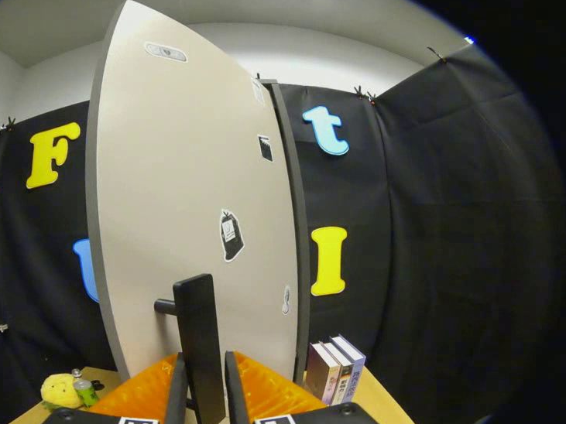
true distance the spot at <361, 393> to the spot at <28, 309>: 125.5 centimetres
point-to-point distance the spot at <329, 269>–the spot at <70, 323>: 100.7 centimetres
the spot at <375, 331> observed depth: 97.0 centimetres
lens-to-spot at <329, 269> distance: 94.9 centimetres
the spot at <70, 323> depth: 57.6 centimetres
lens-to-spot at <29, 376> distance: 39.9 centimetres
